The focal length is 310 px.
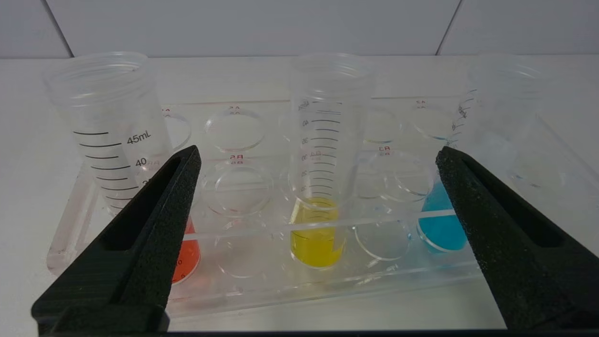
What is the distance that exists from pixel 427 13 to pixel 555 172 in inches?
7.45

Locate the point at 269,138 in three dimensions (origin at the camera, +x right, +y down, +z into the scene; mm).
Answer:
(-25, -24, 253)

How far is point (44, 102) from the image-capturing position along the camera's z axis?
10.25 inches

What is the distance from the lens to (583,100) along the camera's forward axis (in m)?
0.321

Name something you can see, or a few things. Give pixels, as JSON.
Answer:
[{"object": "yellow tube", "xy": [319, 187]}, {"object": "clear rack", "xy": [241, 282]}, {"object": "blue tube", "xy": [441, 226]}]

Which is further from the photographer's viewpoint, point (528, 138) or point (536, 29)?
point (536, 29)

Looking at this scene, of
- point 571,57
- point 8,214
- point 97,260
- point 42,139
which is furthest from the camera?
point 571,57

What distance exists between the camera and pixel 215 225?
0.195 metres

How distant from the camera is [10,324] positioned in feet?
0.518

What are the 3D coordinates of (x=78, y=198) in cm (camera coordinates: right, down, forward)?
(-15.2, 2.1, 20.7)

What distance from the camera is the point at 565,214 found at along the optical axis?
227 millimetres

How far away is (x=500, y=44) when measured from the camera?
1.139ft

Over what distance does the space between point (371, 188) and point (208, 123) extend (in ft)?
0.475

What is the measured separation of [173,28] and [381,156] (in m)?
0.232

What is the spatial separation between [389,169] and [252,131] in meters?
0.115

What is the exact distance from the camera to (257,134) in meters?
0.256

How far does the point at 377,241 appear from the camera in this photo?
19.8 cm

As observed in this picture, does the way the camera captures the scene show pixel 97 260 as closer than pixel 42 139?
Yes
